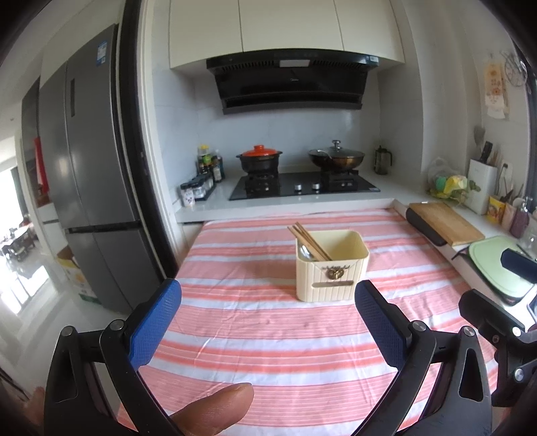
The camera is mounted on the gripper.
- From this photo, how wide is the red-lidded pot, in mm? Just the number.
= 202
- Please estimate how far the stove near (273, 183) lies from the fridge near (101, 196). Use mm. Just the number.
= 907
